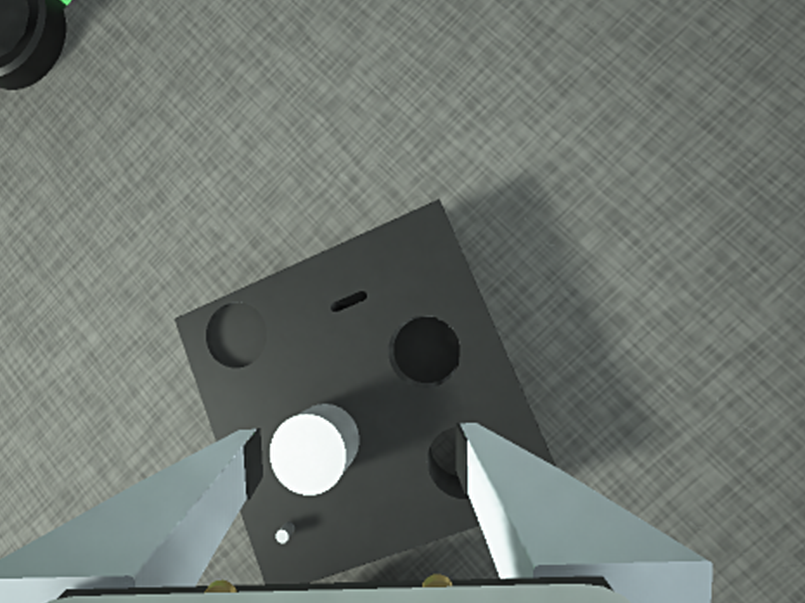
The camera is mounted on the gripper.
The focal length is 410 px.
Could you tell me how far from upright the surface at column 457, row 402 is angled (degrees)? 90°.
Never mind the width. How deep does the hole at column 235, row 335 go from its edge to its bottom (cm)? 0.5 centimeters.
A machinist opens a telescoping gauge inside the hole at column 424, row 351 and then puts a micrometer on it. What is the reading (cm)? 4.1 centimeters.
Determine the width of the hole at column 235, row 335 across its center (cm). 4.1 centimeters.
